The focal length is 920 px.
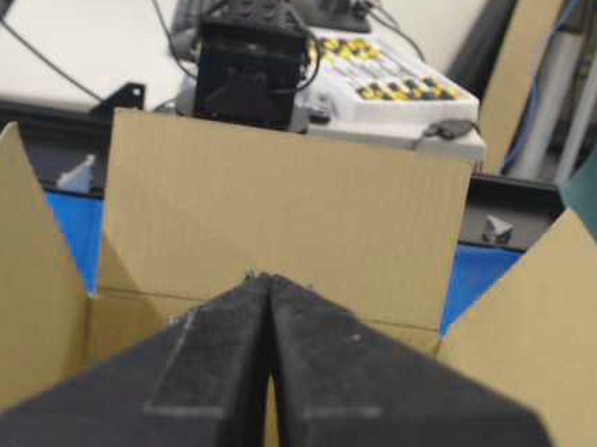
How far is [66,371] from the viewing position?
438 mm

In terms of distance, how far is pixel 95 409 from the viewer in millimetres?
97

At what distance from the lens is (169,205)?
46.0 cm

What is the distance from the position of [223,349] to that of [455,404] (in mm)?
32

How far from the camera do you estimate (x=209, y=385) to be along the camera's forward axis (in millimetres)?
101

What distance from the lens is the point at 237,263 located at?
0.47 meters

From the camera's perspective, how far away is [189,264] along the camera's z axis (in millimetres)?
472

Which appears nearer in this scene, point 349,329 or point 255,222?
point 349,329

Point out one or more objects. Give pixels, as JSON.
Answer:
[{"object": "box", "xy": [276, 211]}]

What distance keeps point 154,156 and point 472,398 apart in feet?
1.21

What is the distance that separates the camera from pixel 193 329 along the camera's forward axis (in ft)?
0.41

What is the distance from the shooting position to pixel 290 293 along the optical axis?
14.6 cm

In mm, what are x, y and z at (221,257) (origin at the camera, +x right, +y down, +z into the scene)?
(-40, 18, 473)

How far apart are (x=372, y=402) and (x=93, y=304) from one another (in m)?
0.40

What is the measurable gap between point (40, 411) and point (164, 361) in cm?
1.9

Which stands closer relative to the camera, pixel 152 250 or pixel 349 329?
pixel 349 329

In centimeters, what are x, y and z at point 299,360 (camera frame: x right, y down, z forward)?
(0.0, 1.6, 10.9)
